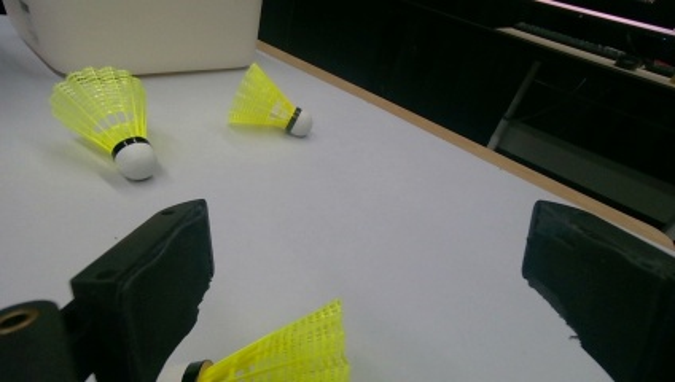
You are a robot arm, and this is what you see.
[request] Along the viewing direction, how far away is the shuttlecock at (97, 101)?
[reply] 246mm.
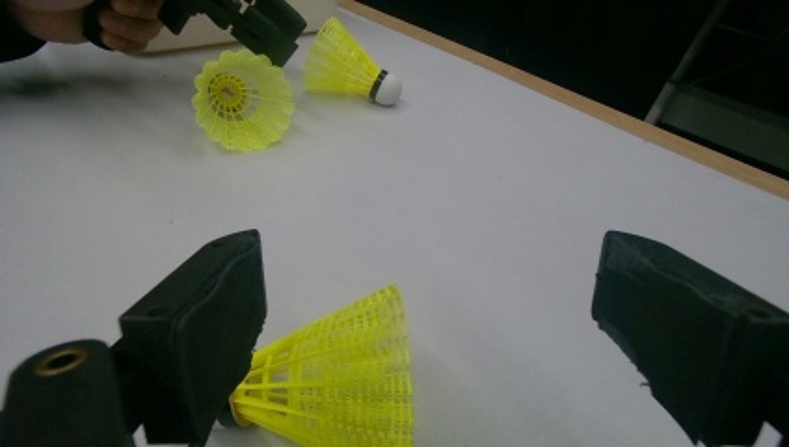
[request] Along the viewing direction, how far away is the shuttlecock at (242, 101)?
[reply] 277mm.
